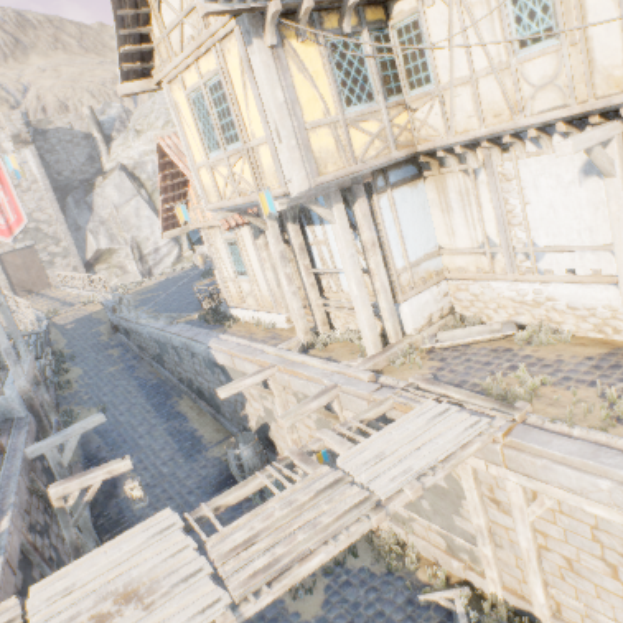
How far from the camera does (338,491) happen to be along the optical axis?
7.18 meters

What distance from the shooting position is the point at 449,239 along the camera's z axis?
38.5ft

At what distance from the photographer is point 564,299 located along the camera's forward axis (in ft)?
32.2

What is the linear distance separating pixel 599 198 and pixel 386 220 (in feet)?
13.2

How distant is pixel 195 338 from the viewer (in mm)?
16892

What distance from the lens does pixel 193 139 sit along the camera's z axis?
11465mm

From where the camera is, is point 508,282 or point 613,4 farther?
point 508,282

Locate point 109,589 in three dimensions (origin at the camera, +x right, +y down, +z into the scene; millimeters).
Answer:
(-2490, 3416, 6688)

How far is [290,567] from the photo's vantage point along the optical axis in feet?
20.6

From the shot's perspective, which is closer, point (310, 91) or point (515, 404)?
point (515, 404)

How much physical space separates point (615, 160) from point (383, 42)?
15.9ft

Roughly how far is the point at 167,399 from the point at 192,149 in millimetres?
10992

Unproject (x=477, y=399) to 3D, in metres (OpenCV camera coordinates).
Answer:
(2.63, 1.39, 8.40)

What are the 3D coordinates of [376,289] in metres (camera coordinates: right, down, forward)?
(1.39, -0.49, 11.20)

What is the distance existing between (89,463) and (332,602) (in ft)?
34.0

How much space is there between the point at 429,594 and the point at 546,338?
4.99 meters

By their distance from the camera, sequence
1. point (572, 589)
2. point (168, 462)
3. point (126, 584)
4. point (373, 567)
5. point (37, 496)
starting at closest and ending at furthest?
1. point (126, 584)
2. point (572, 589)
3. point (373, 567)
4. point (37, 496)
5. point (168, 462)

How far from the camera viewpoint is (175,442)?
57.0 feet

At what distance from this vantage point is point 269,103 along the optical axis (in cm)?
878

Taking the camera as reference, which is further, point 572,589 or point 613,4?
point 572,589

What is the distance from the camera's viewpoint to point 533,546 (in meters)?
7.74

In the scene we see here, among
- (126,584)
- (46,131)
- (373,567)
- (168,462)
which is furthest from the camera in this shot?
(46,131)

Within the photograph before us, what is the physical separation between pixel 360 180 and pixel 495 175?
8.60 ft
